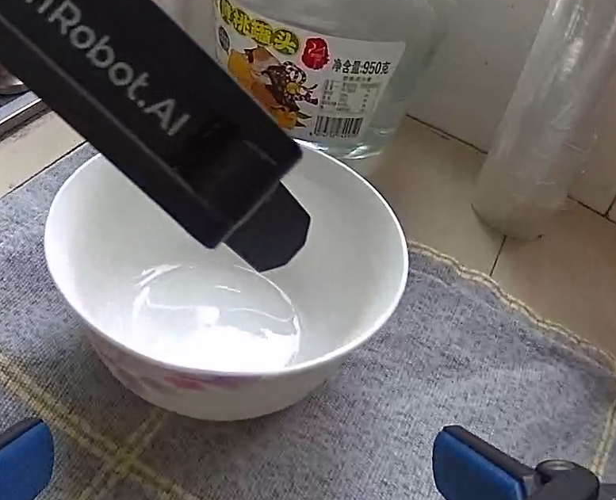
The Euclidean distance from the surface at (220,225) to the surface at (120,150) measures two centimetres.
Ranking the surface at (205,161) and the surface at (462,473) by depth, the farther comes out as the surface at (462,473).
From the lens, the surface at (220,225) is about nine centimetres away.
